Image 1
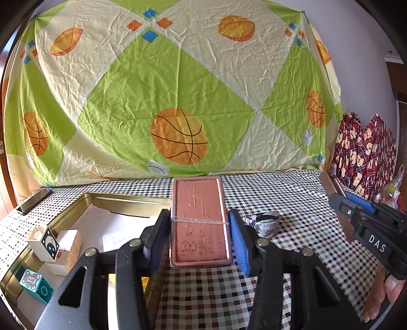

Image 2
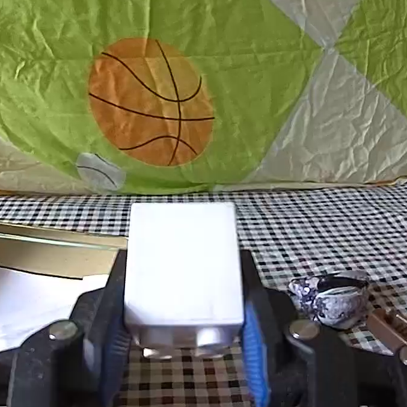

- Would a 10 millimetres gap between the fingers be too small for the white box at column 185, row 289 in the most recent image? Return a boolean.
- True
